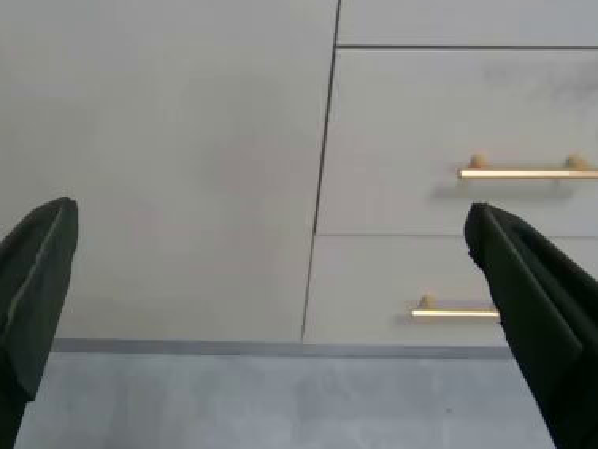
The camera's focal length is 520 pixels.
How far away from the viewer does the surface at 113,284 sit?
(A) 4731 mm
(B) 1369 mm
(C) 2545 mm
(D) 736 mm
D
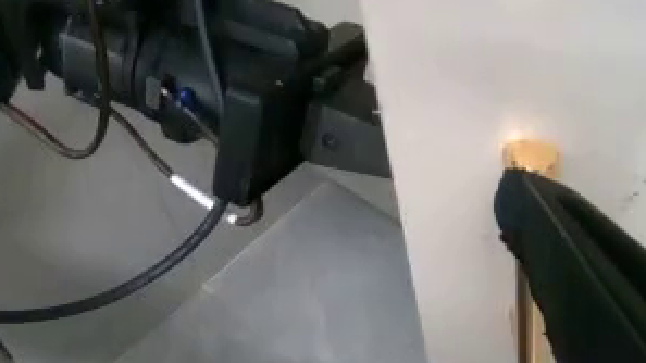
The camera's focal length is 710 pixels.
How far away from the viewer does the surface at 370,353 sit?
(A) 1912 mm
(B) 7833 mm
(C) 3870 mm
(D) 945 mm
D
